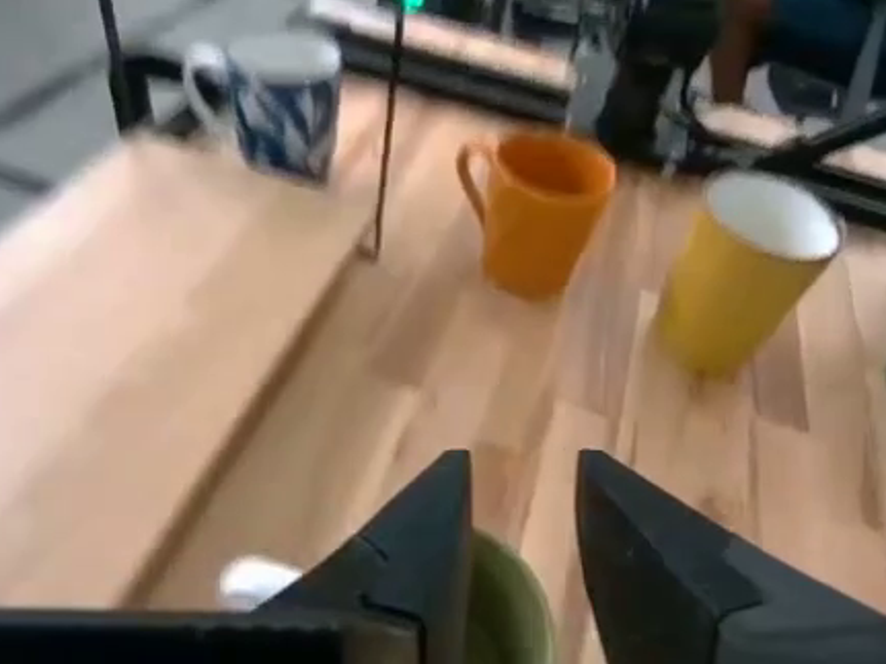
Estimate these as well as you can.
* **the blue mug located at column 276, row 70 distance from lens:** 18.3 inches.
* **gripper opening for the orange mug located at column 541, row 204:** 3.6 inches.
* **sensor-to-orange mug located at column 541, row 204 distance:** 17.4 inches.
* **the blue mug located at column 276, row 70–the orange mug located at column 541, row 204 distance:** 8.2 inches.
